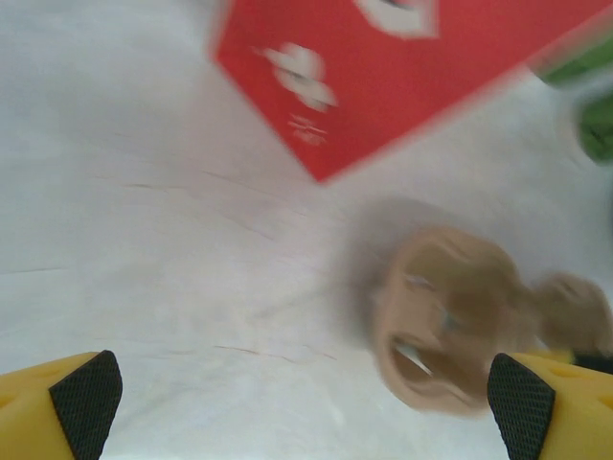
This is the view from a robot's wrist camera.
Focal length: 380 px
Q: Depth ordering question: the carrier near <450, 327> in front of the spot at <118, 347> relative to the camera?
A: No
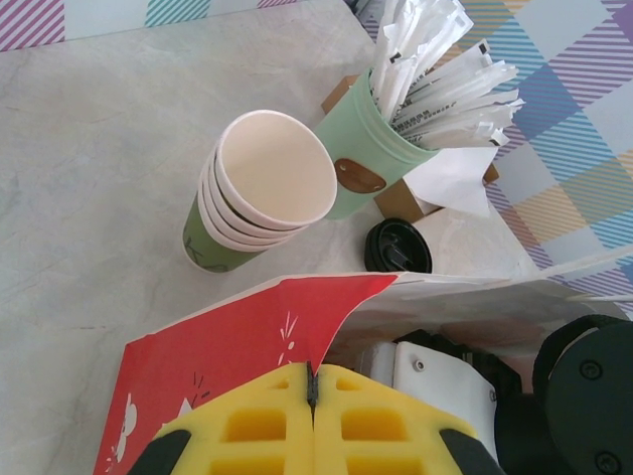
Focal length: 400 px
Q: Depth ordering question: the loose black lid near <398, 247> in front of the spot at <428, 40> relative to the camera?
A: No
